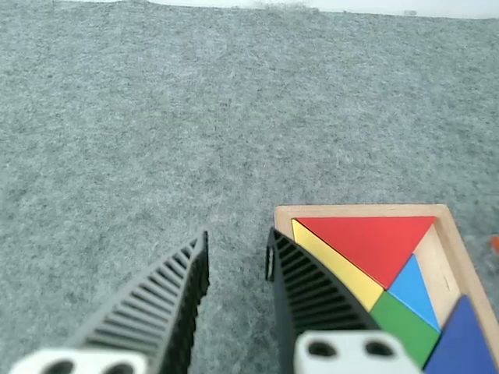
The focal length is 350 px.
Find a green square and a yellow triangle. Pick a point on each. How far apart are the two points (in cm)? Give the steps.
Green square: pixel (394, 317), depth ≈ 19.7 cm
Yellow triangle: pixel (364, 288), depth ≈ 20.6 cm
Difference across the image ≈ 1.9 cm
Depth difference = 20.6 − 19.7 = 0.9 cm
Distance = √(difference across the image² + depth difference²) = √(1.9² + 0.9²) = 2.1 cm
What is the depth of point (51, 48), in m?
0.336
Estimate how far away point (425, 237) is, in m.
0.235
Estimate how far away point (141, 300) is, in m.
0.094
